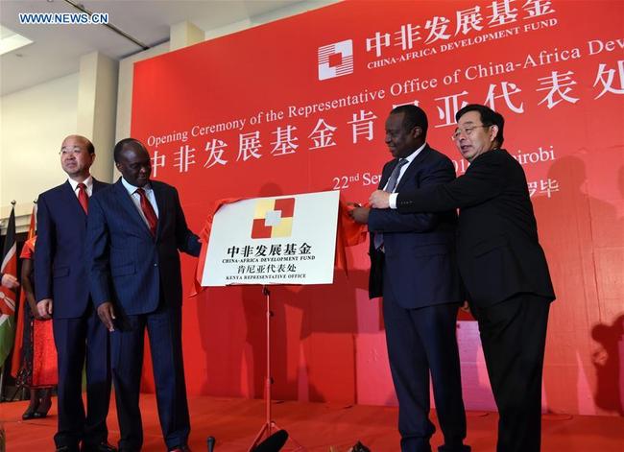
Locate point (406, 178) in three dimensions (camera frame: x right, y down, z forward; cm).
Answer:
(35, -18, 195)

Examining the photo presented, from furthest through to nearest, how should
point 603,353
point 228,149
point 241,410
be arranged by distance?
point 228,149 > point 241,410 > point 603,353

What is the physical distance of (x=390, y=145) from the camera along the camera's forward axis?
1.99 meters

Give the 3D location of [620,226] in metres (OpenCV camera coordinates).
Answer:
(1.67, 0.01, 2.80)

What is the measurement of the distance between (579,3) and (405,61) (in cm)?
105

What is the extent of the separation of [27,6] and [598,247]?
504 centimetres

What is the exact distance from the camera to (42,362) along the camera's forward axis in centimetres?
338

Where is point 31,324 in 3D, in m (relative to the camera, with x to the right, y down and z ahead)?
(-2.03, 0.72, 3.76)

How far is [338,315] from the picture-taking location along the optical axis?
11.3ft

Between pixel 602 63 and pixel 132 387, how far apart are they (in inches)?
117

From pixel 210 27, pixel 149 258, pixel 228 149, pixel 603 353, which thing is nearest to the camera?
pixel 149 258

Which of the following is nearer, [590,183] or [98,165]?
[590,183]

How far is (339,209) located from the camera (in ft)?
7.46

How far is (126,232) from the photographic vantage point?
223 centimetres

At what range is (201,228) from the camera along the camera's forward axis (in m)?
4.06

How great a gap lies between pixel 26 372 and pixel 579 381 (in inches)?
143

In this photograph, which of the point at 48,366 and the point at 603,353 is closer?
the point at 603,353

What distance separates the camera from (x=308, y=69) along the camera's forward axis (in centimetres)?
381

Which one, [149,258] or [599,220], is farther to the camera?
[599,220]

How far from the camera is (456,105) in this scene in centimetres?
327

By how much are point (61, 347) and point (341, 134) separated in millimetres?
2198

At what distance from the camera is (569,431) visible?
244 centimetres

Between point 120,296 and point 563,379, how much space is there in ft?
7.65
